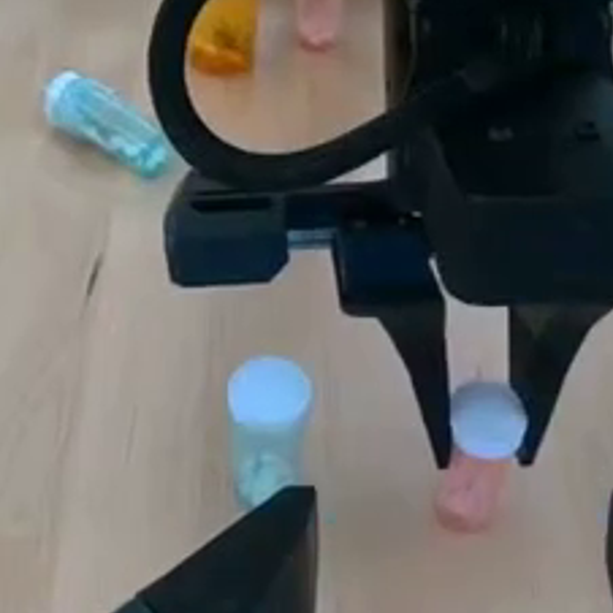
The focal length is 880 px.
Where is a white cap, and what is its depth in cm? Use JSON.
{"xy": [269, 389], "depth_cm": 28.0}
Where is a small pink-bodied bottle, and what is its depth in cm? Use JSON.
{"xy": [478, 459], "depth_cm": 28.8}
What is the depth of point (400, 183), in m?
0.23
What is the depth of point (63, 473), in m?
0.32
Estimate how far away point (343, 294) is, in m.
0.24
